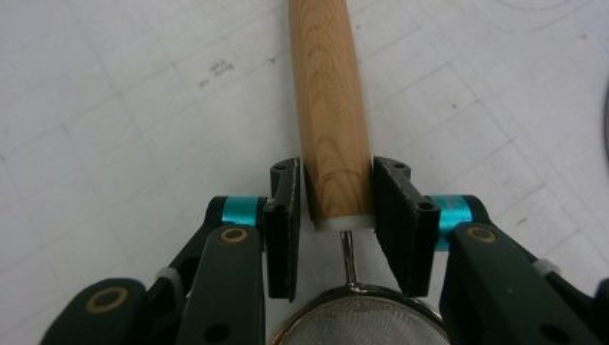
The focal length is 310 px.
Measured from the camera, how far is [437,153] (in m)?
0.11

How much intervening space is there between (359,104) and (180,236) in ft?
0.25

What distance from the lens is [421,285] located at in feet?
0.24

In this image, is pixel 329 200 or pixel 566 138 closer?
pixel 329 200

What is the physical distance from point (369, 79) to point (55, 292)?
0.435ft

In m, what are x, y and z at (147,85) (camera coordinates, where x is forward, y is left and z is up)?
(0.118, 0.060, 0.033)

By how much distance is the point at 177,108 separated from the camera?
0.382 feet

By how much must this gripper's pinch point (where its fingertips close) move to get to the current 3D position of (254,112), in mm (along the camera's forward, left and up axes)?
(4, 27, 31)

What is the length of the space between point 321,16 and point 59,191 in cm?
11.2

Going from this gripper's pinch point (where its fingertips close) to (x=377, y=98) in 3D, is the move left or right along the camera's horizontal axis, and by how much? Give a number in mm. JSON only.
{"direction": "right", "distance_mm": 19}

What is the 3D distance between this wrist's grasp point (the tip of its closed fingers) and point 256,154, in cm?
3.0

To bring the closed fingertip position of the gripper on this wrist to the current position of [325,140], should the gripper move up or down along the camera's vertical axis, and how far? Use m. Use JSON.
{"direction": "up", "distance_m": 0.018}

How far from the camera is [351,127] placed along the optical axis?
9.3 cm

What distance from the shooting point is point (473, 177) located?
111 mm

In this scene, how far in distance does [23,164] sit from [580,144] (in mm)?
204

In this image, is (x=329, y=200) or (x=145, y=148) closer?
(x=329, y=200)

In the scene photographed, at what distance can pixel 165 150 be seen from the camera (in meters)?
0.11

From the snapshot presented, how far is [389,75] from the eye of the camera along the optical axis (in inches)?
4.70

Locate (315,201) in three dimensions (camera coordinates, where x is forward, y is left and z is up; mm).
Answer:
(90, -3, -8)

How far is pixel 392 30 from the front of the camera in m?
0.12

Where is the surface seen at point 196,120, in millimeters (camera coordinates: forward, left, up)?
(115, 40, 20)

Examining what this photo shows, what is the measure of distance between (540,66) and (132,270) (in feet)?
0.55

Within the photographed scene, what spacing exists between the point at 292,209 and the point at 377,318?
1.79 inches

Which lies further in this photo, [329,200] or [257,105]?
[257,105]

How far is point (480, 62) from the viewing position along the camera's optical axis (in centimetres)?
12.0
